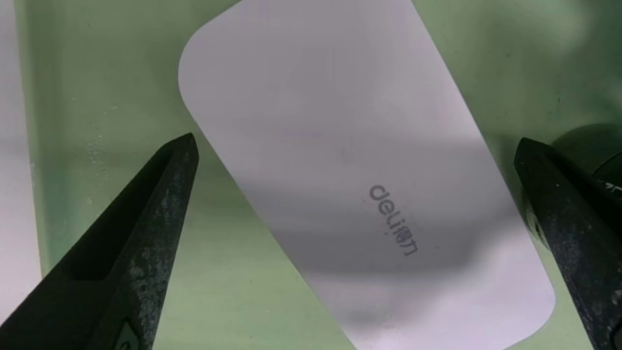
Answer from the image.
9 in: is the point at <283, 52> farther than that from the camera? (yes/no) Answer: no
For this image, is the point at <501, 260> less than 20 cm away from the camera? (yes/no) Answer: yes
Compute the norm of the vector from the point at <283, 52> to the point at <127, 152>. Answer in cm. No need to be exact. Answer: Straight line: 7 cm.
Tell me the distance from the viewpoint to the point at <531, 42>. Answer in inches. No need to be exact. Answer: 5 in.
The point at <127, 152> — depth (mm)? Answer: It's roughly 136 mm from the lens.
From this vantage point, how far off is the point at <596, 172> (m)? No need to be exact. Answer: It's 0.11 m away.
